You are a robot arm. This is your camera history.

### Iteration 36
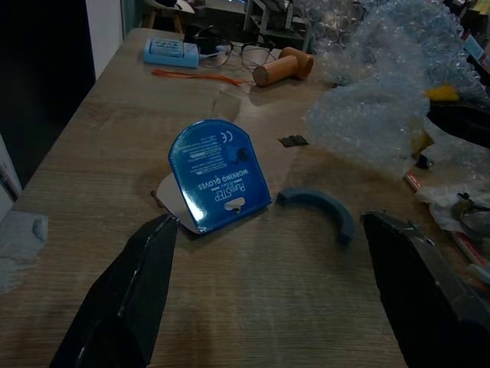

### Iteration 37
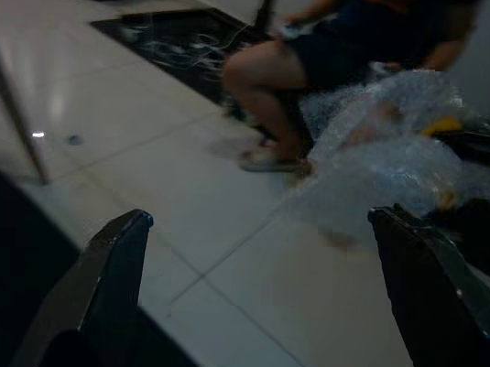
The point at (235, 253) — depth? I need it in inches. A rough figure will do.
Approx. 43 inches.
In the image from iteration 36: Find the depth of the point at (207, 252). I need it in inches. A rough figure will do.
Approx. 8 inches.
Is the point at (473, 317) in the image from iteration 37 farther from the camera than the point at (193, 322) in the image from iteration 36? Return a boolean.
False
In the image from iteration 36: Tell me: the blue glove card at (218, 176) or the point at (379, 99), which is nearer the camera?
The blue glove card at (218, 176).
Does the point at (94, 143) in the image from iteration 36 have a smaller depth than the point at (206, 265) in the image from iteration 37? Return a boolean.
True
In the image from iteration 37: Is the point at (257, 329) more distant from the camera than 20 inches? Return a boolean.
True
